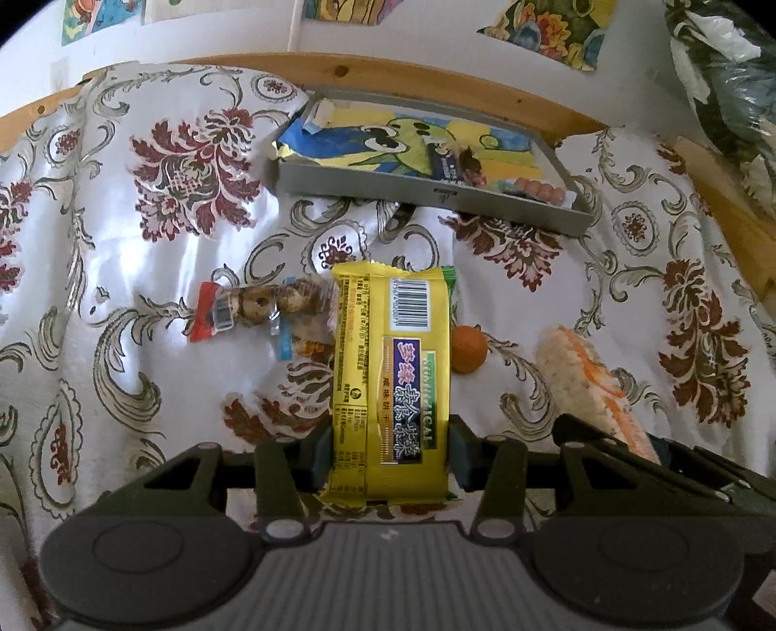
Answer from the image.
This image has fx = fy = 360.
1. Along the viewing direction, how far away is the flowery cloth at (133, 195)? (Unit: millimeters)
238 millimeters
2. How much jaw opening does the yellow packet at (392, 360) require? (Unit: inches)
1.8 inches
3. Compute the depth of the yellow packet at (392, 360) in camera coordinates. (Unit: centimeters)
14.4 centimeters
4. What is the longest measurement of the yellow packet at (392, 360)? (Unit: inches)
3.8 inches
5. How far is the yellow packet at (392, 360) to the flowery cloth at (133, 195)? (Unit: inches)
11.0 inches
